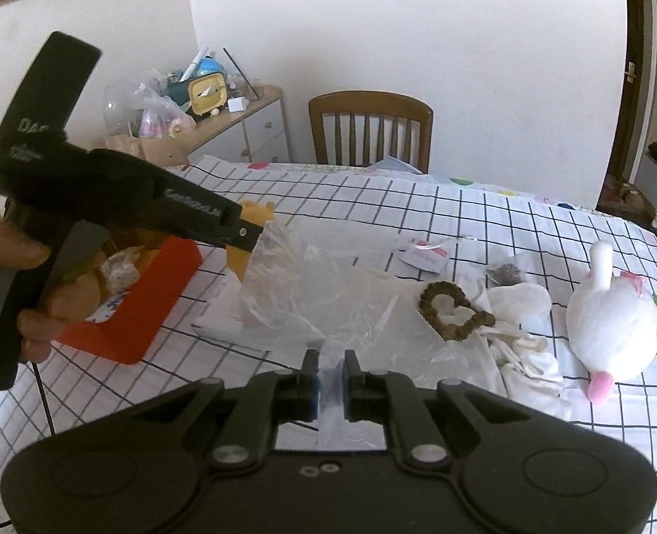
Operator: Which object has the greater depth, the spot at pixel (224,254) or the spot at pixel (396,66)?
Robot: the spot at pixel (396,66)
Operator: What is the depth value of the spot at pixel (258,93)?
Robot: 113.5 cm
Operator: At what distance from the camera does the spot at pixel (474,163) appear?
Robot: 112.8 cm
Operator: How much extra depth does the spot at pixel (117,126) have over the spot at pixel (440,400)?
Robot: 64.5 cm
Operator: Length of the straight line joining the spot at pixel (440,400) and the spot at pixel (117,126)?
Robot: 98.0 cm
